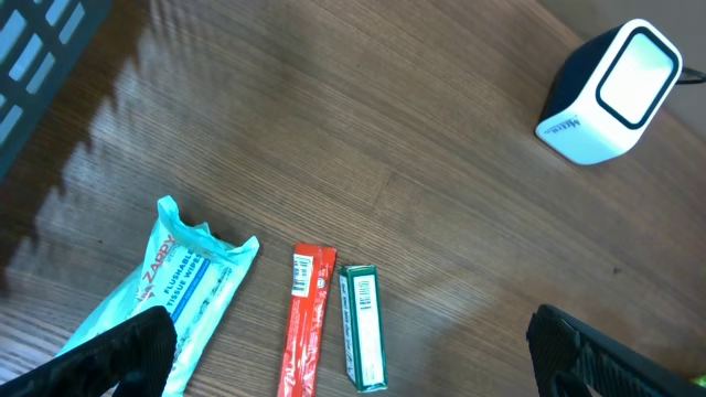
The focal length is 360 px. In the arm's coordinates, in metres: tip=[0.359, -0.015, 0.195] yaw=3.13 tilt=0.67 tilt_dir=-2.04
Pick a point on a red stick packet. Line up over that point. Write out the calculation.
Red stick packet: at (314, 258)
Spot straight below the gripper: (267, 272)
Gap right in the image ≈ 0.037 m
Gap up in the image ≈ 0.010 m
Image right, in the arm's axes = (cos(yaw), sin(yaw)) = (cos(3.13), sin(3.13)) = (-1.000, 0.012)
Image up, in the arm's axes = (-sin(yaw), cos(yaw)) = (-0.012, -1.000)
Move = gap right · image right + gap up · image up = 0.037 · (-1.000, 0.012) + 0.010 · (-0.012, -1.000) = (-0.037, -0.010) m
Goal = tip + move = (0.359, -0.015) + (-0.037, -0.010) = (0.322, -0.025) m
Distance to move = √((-0.037)² + (-0.010)²) = 0.038 m
Lined up already (within 0.02 m)? 0.038 ≥ 0.02, so no
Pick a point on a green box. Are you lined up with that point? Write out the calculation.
Green box: at (366, 364)
Spot straight below the gripper: (267, 272)
Gap right in the image ≈ 0.073 m
Gap up in the image ≈ -0.069 m
Image right, in the arm's axes = (cos(yaw), sin(yaw)) = (cos(3.13), sin(3.13)) = (-1.000, 0.012)
Image up, in the arm's axes = (-sin(yaw), cos(yaw)) = (-0.012, -1.000)
Move = gap right · image right + gap up · image up = 0.073 · (-1.000, 0.012) + (-0.069) · (-0.012, -1.000) = (-0.072, 0.070) m
Goal = tip + move = (0.359, -0.015) + (-0.072, 0.070) = (0.287, 0.055) m
Distance to move = √((-0.072)² + 0.070²) = 0.100 m
Lined up (within 0.02 m)? 0.100 ≥ 0.02, so no
